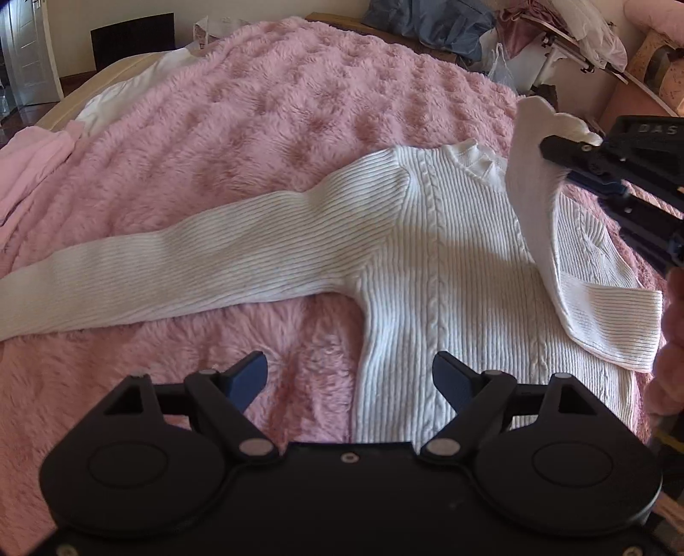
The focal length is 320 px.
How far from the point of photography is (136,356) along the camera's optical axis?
19.5cm

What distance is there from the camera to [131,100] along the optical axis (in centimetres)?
42.5

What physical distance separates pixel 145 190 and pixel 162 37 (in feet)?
5.50

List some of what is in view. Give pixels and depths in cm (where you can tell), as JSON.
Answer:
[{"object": "white cloth", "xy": [128, 94], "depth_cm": 43.7}, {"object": "pink garment", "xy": [30, 170]}, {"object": "cluttered rack", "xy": [576, 46]}, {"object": "white ribbed sweater", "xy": [449, 265], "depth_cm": 27.9}, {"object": "pink fluffy blanket", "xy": [256, 141], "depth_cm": 32.5}, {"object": "lifted sleeve", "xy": [534, 200]}]

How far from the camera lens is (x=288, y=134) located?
342 mm

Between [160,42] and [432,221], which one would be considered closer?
[432,221]

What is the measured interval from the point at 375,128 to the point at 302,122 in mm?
95

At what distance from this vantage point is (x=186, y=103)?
0.34 metres

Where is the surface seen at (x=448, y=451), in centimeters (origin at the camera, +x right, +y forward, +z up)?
(2.0, 5.7, -3.6)

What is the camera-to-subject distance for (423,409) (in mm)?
218

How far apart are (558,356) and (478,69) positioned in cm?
143.6

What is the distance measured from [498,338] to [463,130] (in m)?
0.35

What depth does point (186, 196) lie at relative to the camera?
0.898 feet

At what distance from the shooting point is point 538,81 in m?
1.06

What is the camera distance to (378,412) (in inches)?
8.50

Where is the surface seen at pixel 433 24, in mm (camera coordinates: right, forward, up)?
(330, 962, 1039)

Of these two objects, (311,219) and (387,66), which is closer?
(311,219)

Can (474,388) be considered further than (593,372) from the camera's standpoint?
No
